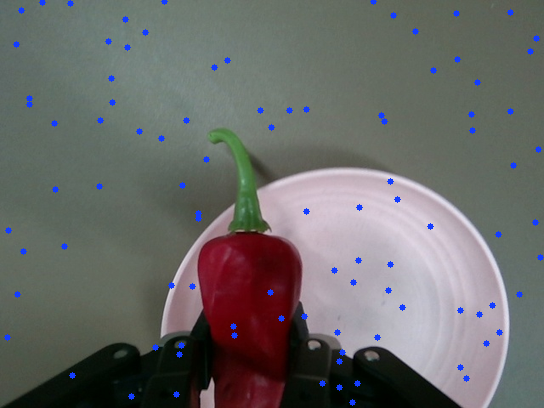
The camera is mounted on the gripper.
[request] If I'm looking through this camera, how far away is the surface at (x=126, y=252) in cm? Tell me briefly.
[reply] 20.1 cm from the camera.
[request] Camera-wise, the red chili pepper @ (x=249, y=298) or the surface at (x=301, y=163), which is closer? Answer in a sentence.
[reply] I'd say the red chili pepper @ (x=249, y=298).
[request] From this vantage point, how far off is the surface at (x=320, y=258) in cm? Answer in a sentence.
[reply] Its depth is about 19.7 cm.
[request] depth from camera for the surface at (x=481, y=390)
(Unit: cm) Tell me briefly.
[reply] 19.7 cm from the camera.
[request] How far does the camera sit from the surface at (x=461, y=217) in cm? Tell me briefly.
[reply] About 18.1 cm from the camera.
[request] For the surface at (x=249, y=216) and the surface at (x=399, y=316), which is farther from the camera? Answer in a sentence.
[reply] I'd go with the surface at (x=399, y=316).
